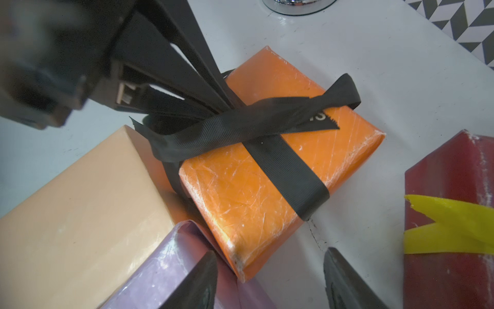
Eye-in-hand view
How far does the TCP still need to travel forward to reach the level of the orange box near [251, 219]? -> About 0.022 meters
